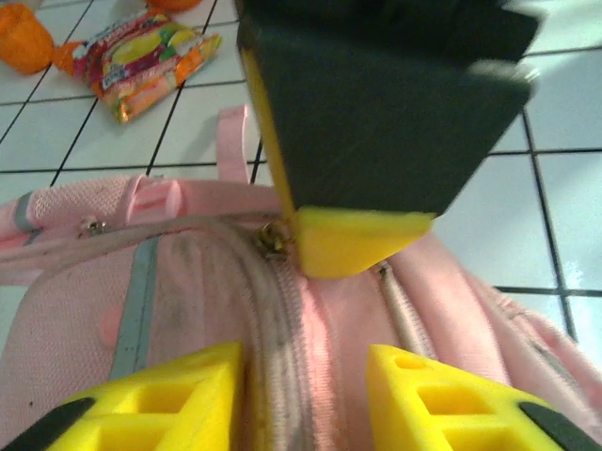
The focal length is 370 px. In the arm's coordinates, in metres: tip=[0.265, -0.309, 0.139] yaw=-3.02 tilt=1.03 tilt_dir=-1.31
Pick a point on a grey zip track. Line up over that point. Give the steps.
Grey zip track: at (273, 315)
Going straight down, the gripper lands at: (304, 362)
Error right in the image ≈ -0.008 m
Error up in the image ≈ 0.012 m
Image right, in the arm's axes = (cos(yaw), sin(yaw)) = (cos(-3.02), sin(-3.02)) = (-0.993, -0.121)
Image up, in the arm's axes = (-sin(yaw), cos(yaw)) = (0.121, -0.993)
Move = error right · image right + error up · image up = -0.008 · (-0.993, -0.121) + 0.012 · (0.121, -0.993) = (0.009, -0.011) m
Target = tip + move = (0.265, -0.309) + (0.009, -0.011) = (0.274, -0.320) m
Distance to move = √(0.009² + (-0.011)²) = 0.014 m
Lined up to begin with (within 0.02 m)? 0.014 < 0.02, so yes
